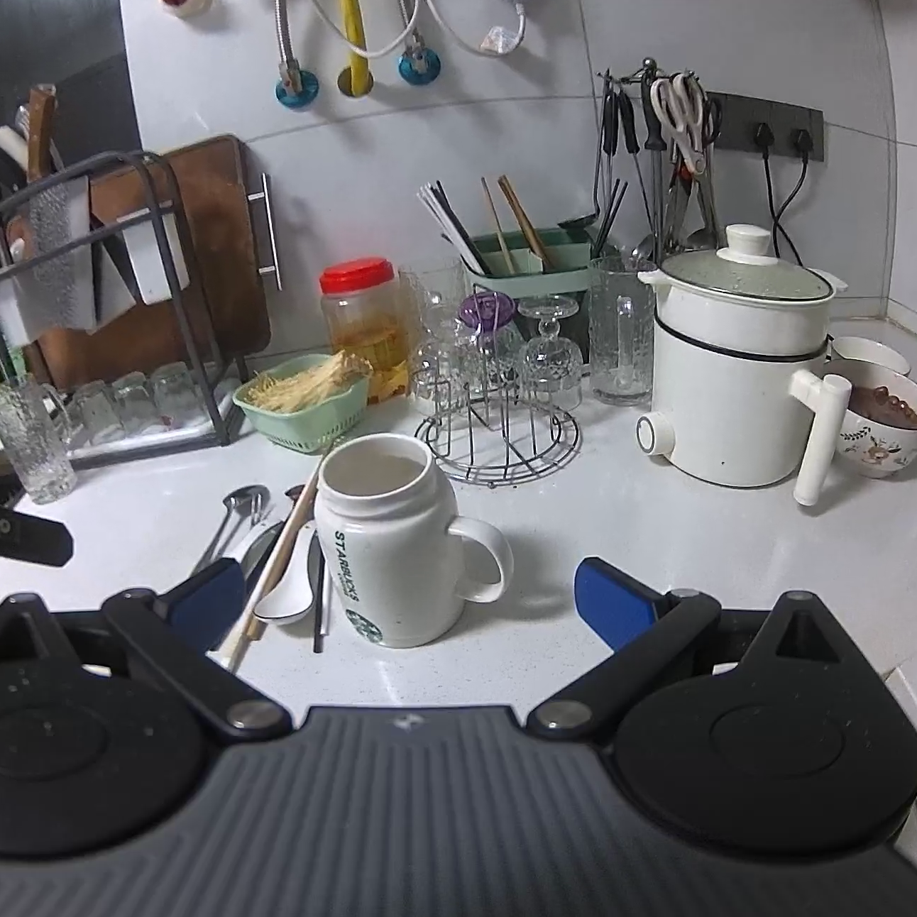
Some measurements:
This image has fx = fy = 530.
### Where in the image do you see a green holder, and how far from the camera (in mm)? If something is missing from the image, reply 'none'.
column 527, row 265, 618 millimetres

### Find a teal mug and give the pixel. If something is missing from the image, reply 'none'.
none

